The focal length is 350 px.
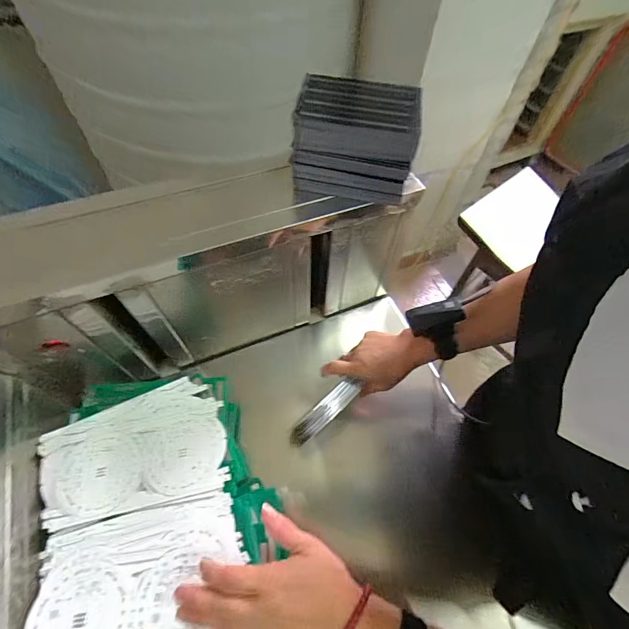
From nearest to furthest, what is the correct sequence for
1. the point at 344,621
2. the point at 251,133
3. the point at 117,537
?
1. the point at 344,621
2. the point at 117,537
3. the point at 251,133

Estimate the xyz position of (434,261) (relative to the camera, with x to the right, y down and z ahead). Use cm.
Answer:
(55.4, -25.0, 161.2)

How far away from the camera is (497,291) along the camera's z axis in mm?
447

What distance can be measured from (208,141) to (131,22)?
0.306m

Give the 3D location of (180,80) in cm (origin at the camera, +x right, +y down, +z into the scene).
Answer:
(-32.7, -57.6, 86.3)

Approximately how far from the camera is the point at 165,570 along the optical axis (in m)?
0.394

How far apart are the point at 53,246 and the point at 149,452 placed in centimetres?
28.8

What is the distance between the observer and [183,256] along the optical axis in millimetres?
428

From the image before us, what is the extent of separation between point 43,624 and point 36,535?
0.325 ft

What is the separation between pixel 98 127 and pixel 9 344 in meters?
0.902

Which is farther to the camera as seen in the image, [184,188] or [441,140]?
[441,140]

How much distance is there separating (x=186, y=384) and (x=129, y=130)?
0.821 meters

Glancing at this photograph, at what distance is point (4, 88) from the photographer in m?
1.126

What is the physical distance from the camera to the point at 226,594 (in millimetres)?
323

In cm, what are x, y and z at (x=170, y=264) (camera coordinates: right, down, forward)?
(-17.4, -6.3, 43.5)

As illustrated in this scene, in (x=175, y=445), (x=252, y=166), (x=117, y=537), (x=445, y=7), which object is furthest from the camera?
(x=252, y=166)

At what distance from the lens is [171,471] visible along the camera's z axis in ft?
1.523

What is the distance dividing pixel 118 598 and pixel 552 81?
2.089 metres

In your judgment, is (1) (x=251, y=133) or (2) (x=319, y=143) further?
(1) (x=251, y=133)

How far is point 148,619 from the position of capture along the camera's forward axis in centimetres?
37.4

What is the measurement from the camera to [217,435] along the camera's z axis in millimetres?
488

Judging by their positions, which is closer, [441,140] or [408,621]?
[408,621]

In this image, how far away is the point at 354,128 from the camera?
0.404m
